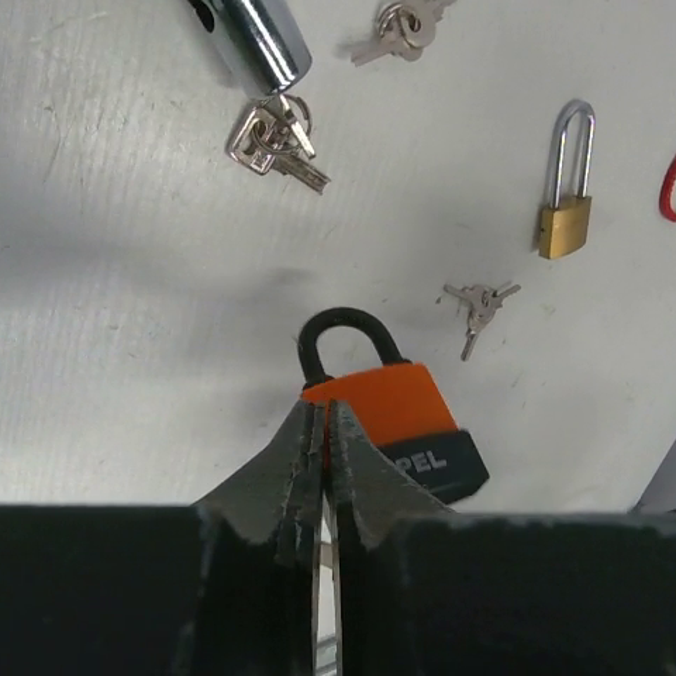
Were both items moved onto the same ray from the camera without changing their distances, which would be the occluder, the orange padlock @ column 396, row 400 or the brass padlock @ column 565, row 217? The orange padlock
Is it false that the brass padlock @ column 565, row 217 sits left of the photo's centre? Yes
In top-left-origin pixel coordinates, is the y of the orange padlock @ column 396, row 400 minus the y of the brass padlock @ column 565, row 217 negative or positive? Positive
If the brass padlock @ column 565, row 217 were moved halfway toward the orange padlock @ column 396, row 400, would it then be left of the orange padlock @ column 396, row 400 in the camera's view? No
